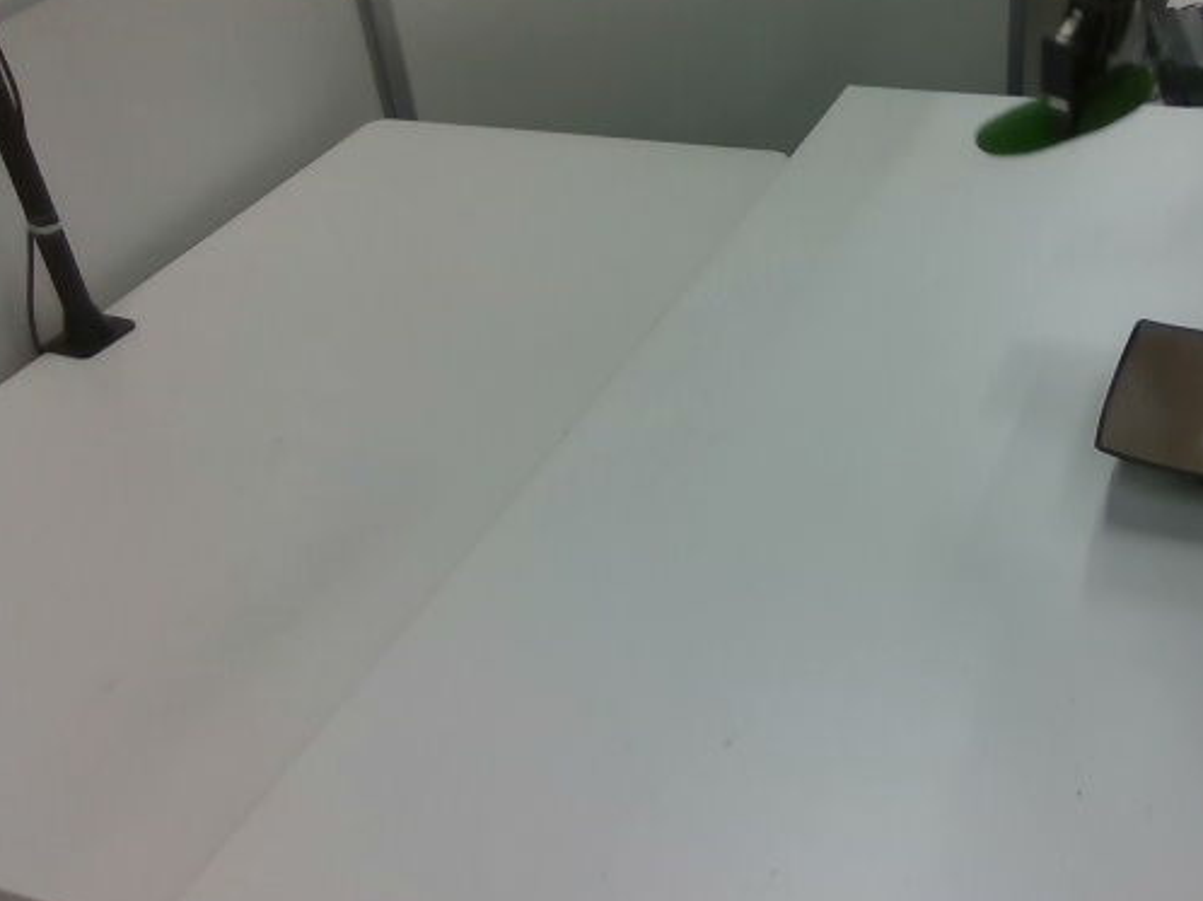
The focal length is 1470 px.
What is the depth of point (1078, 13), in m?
1.141
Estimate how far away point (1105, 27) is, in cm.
115.3
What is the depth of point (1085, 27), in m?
1.140
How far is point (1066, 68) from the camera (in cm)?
114.7
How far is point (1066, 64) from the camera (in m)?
1.142
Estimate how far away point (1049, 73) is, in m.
1.162
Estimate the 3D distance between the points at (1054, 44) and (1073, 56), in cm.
1.8
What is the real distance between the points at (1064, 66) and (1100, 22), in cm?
4.8
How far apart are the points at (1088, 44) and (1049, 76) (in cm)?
3.8
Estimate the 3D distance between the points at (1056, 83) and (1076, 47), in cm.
4.7
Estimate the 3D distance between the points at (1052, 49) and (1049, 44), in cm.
0.4
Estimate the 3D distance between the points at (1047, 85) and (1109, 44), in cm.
7.2
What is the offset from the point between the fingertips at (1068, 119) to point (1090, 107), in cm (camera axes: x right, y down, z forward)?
1.9, -1.1, 0.5
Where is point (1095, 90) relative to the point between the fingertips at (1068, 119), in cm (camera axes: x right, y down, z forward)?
2.1, -2.3, -0.7
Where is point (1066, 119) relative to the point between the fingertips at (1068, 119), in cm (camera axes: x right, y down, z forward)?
-0.9, 0.8, -3.2
